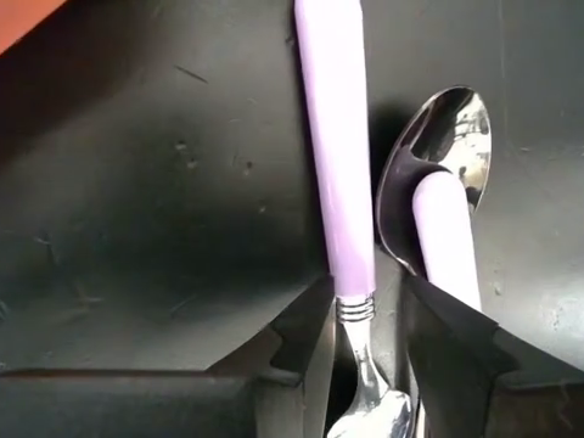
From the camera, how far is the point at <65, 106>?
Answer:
9.1 centimetres.
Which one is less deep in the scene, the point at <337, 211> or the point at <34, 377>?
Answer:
The point at <34, 377>.
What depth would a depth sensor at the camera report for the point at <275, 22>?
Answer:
10.1 centimetres.
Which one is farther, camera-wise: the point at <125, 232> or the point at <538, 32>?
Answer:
The point at <538, 32>.
